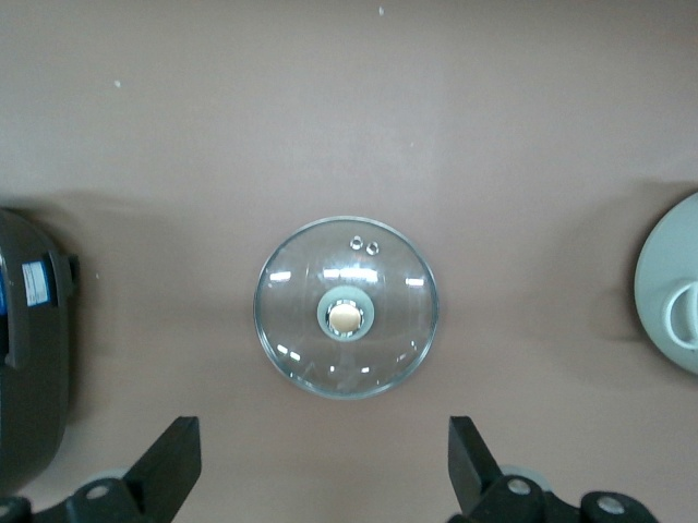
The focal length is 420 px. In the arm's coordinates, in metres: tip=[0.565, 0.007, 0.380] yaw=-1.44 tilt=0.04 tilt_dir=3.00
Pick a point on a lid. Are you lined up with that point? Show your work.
Lid: pixel (347, 300)
Going straight down, the gripper lands at: (348, 275)
Offset right in the image ≈ 0.000 m
Offset up in the image ≈ -0.024 m
Image right, in the arm's axes = (cos(yaw), sin(yaw)) = (cos(-1.44), sin(-1.44)) = (0.130, -0.991)
Image up, in the arm's axes = (-sin(yaw), cos(yaw)) = (0.991, 0.130)
Move = offset right * image right + offset up * image up = 0.000 * (0.130, -0.991) + (-0.024) * (0.991, 0.130) = (-0.024, -0.003) m
New position = tip + move = (0.565, 0.007) + (-0.024, -0.003) = (0.541, 0.004) m
Distance to move = sqrt((-0.024)^2 + (-0.003)^2) = 0.024 m
Lined up (within 0.02 m)? 0.024 >= 0.02, so no
